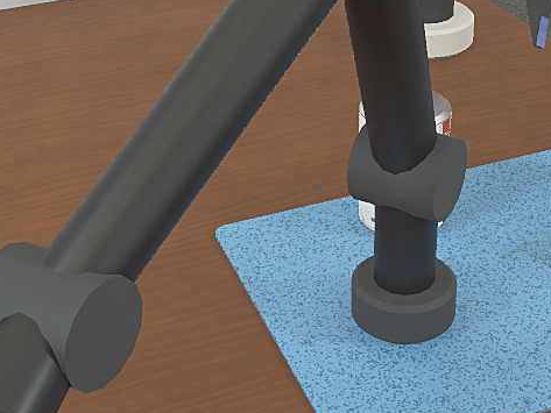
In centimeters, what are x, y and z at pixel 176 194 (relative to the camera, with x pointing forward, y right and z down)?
(50.7, -4.9, -0.6)

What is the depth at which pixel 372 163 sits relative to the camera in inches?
26.91

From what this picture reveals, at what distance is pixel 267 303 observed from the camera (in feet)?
2.59

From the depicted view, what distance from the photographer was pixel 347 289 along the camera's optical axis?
0.80 metres

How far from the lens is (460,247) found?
33.08 inches

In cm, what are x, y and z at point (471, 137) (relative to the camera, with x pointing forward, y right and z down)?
(99.9, 19.1, -6.7)

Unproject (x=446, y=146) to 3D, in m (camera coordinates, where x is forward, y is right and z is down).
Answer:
(0.670, 0.112, -0.040)

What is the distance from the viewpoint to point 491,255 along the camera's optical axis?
82.9 cm

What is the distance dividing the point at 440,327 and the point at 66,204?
0.37 meters

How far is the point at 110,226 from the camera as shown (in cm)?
49.8

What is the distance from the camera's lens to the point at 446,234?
85.6cm

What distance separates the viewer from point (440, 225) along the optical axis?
0.86 meters

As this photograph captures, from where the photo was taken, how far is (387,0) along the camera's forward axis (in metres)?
0.57
